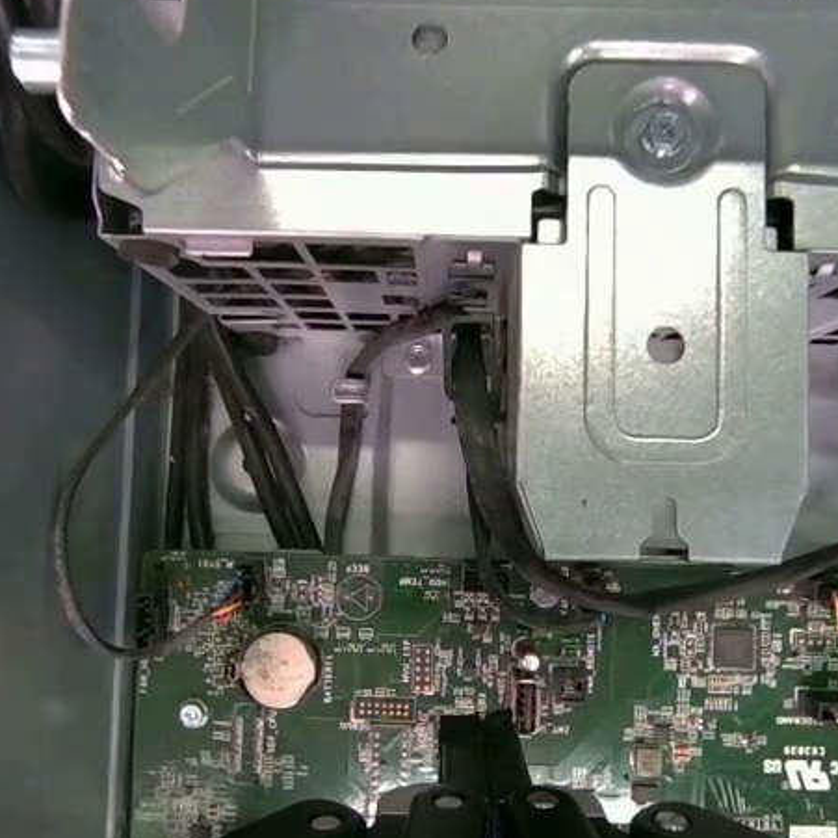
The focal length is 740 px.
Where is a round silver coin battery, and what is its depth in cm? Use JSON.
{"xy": [277, 669], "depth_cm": 19.4}
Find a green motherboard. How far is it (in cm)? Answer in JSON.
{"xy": [664, 721], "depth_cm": 19.9}
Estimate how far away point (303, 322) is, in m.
0.200
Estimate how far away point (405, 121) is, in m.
0.124
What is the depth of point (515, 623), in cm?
20.1
